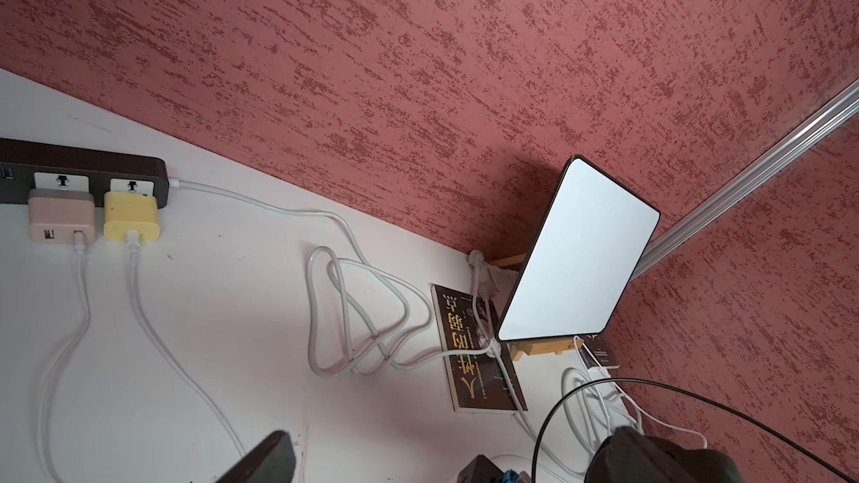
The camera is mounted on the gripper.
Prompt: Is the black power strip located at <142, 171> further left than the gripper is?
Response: Yep

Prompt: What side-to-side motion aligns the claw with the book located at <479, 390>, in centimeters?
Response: Should be 4 centimeters to the right.

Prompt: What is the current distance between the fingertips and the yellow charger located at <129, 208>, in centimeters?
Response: That's about 43 centimeters.

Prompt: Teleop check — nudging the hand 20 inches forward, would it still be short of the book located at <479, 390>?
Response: Nope

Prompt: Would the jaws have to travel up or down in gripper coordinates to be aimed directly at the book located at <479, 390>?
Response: Go down.

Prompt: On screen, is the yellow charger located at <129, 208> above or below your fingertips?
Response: The yellow charger located at <129, 208> appears above the fingertips in the shot.

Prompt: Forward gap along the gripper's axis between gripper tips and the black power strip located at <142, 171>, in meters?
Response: 0.29 meters.

